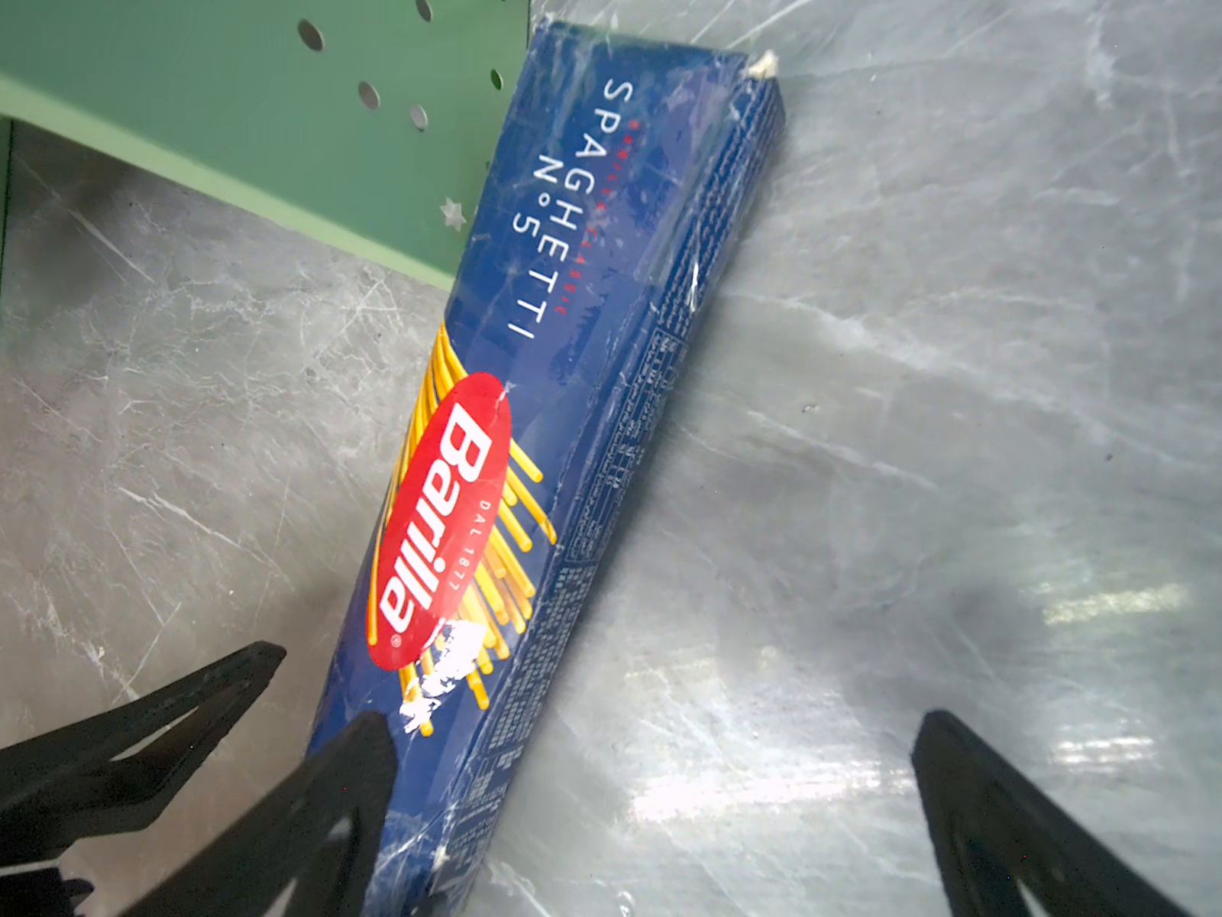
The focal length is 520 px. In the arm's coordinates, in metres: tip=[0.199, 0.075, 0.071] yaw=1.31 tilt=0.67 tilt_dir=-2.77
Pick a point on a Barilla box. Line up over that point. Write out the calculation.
Barilla box: at (640, 135)
Where the gripper would land: (743, 640)
Error right in the picture ~ -0.015 m
Error up in the picture ~ 0.125 m
Picture right, in the arm's axes = (cos(yaw), sin(yaw)) = (cos(1.31), sin(1.31)) = (0.258, 0.966)
Picture up, in the arm's axes = (-sin(yaw), cos(yaw)) = (-0.966, 0.258)
Move = error right * picture right + error up * picture up = -0.015 * (0.258, 0.966) + 0.125 * (-0.966, 0.258) = (-0.125, 0.018) m
Target = tip + move = (0.199, 0.075) + (-0.125, 0.018) = (0.074, 0.093) m
Distance to move = sqrt((-0.125)**2 + 0.018**2) = 0.126 m
Lined up before moving (within 0.02 m)? 0.126 >= 0.02, so no
